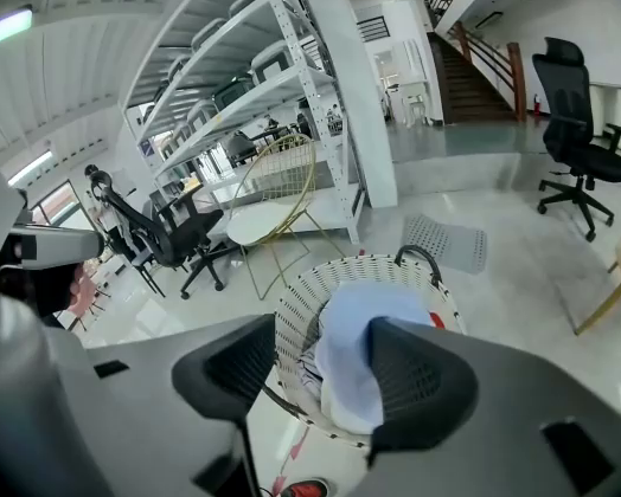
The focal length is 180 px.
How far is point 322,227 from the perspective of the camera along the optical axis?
1132 mm

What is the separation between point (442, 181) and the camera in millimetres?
1143

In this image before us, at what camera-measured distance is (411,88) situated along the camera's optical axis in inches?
76.00

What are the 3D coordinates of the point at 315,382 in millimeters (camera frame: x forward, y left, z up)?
(344, -8, -294)

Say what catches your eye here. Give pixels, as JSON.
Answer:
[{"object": "pale blue garment", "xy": [350, 340]}]

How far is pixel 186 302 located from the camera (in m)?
1.29

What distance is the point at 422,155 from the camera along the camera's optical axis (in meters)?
1.19

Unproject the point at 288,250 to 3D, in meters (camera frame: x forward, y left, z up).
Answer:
(1.340, 0.165, -0.014)

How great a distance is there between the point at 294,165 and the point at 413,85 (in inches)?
113.55

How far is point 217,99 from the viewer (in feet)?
2.90

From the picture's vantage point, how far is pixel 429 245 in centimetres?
85.7

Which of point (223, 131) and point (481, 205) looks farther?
point (223, 131)

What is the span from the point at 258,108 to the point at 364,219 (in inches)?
46.13

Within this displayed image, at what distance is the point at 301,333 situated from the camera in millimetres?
473

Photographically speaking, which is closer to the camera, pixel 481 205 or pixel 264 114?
pixel 481 205

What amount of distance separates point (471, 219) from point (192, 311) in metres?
2.02

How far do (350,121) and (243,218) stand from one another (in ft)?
3.06

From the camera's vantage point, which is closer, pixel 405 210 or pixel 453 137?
pixel 405 210
